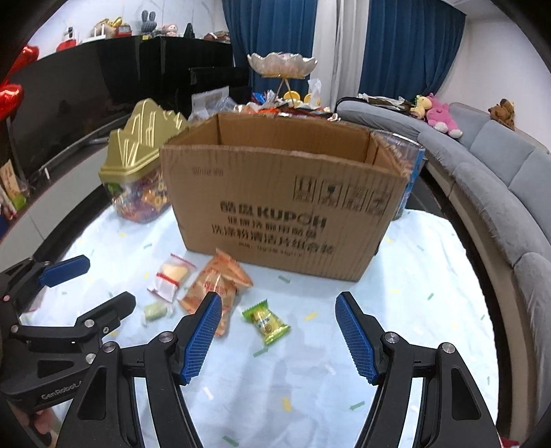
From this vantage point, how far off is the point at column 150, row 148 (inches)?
10.8 inches
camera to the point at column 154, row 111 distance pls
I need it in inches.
10.8 inches
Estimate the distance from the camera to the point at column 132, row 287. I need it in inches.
8.7 inches
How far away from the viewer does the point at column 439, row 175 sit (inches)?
43.2 inches
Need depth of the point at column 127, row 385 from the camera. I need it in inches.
1.9 inches
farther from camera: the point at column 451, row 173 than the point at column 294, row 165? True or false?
True
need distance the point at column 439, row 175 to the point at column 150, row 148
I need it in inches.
61.5 inches
